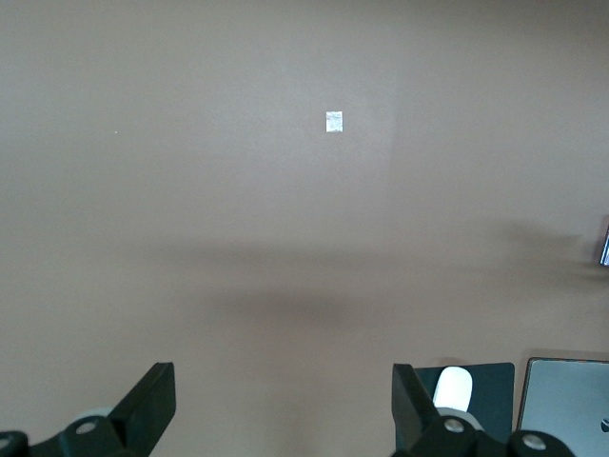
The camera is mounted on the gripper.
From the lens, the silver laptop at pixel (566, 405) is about 62.8 centimeters away.
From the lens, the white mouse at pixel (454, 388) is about 61.2 centimeters away.
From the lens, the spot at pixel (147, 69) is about 53.6 centimeters away.
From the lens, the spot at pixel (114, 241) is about 57.2 centimeters away.
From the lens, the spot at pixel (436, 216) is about 58.1 centimeters away.
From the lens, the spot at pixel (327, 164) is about 56.4 centimeters away.
